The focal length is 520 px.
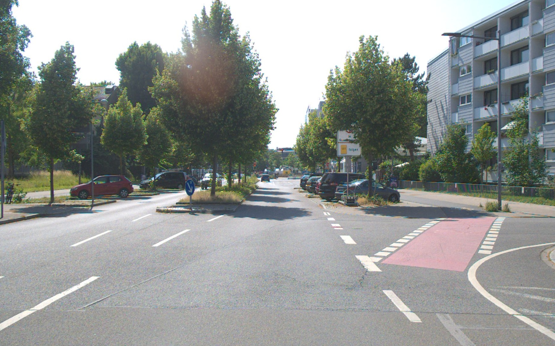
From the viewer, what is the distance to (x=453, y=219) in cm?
1810

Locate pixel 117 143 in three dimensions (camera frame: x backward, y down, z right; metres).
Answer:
(-36.84, -2.00, -11.39)

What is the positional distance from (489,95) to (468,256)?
1621 inches

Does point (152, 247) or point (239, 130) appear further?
point (239, 130)

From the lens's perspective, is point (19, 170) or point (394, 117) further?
point (19, 170)

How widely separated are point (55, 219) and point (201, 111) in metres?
8.70

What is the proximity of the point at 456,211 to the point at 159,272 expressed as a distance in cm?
1629

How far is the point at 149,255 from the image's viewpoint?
9.44 m

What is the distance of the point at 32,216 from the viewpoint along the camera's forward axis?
18.6m

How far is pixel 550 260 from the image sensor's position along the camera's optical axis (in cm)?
977

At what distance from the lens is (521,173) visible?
1316 inches

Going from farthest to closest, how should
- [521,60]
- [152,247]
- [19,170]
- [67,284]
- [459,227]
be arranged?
1. [19,170]
2. [521,60]
3. [459,227]
4. [152,247]
5. [67,284]

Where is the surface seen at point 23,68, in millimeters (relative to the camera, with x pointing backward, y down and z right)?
(-38324, -7368, -18700)

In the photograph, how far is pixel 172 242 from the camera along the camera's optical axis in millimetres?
11072

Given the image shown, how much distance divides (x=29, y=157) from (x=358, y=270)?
192 ft

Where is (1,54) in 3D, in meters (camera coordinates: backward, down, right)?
(-35.45, -7.71, -18.80)

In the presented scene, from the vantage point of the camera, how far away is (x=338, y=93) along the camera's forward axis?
25175 mm

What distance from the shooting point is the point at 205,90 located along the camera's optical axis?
2456cm

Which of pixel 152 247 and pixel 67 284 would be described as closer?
pixel 67 284

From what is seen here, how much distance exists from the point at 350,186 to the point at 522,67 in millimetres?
21107

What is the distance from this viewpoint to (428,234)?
42.5ft

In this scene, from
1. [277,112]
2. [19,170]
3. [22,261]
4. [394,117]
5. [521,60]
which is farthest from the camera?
[19,170]

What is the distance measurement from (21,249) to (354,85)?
57.9 ft
